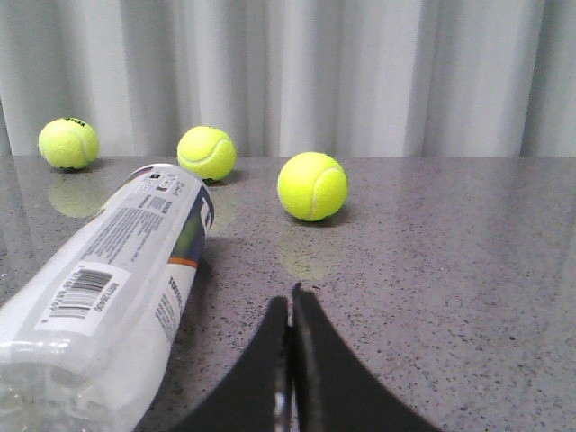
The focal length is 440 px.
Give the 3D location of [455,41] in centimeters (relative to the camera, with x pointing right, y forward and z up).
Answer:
(23.7, 62.1, 22.8)

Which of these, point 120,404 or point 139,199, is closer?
point 120,404

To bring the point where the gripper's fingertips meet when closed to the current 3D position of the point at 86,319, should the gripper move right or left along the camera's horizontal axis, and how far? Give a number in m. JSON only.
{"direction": "left", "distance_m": 0.080}

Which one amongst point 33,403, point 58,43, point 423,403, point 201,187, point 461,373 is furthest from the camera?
point 58,43

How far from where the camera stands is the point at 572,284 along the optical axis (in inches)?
13.02

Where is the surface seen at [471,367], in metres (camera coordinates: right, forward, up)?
(0.103, 0.246, -0.089)

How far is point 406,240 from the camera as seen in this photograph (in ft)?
1.293

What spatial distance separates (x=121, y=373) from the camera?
0.562 feet

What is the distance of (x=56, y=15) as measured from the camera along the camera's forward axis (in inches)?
23.73

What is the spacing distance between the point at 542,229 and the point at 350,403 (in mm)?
427

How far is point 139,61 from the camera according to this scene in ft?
1.999

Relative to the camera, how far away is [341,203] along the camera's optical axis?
16.64 inches

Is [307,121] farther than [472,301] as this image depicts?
Yes

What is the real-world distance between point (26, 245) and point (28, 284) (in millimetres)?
210

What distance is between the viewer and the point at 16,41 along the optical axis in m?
0.590

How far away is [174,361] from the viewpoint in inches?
9.76

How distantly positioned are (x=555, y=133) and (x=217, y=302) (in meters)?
0.601

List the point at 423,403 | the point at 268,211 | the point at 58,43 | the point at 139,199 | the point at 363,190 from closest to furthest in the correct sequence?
1. the point at 423,403
2. the point at 139,199
3. the point at 268,211
4. the point at 363,190
5. the point at 58,43

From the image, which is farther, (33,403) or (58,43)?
(58,43)

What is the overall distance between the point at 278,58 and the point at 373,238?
0.328 metres

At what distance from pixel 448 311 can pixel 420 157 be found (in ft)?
1.386

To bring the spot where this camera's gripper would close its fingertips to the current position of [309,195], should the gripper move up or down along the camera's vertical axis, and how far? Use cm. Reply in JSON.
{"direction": "up", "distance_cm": 4.1}

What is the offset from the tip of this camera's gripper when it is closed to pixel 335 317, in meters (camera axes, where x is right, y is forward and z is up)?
(0.029, 0.170, -0.040)

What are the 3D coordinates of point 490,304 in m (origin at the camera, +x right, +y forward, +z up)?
(0.140, 0.304, -0.067)

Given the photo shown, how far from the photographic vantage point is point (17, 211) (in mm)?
447

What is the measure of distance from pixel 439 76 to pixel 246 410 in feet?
2.154

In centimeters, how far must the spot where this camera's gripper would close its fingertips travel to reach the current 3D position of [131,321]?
9.8
